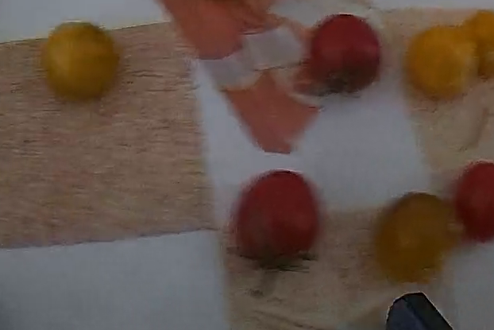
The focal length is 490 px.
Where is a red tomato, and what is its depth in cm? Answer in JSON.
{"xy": [277, 219], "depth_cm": 11.0}
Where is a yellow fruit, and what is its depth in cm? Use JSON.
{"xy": [414, 236], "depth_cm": 10.8}
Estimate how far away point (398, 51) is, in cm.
14.6
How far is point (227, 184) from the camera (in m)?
0.13
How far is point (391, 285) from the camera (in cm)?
11.9
